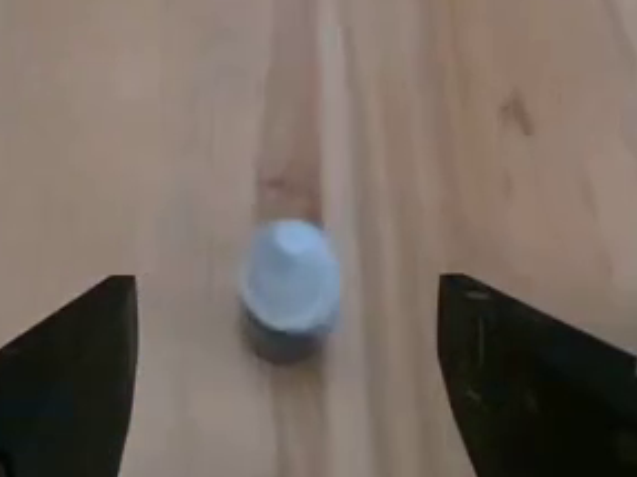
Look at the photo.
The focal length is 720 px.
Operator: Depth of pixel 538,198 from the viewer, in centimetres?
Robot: I'd say 18.2 centimetres.
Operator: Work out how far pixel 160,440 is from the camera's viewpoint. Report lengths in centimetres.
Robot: It's about 15.2 centimetres away.
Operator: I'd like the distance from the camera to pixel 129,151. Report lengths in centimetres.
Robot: Roughly 17.9 centimetres.
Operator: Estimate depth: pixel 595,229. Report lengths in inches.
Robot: Close to 7.1 inches.
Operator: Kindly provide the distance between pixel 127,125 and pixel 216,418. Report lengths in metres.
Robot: roughly 0.078 metres
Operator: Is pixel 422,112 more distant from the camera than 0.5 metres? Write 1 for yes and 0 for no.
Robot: 0
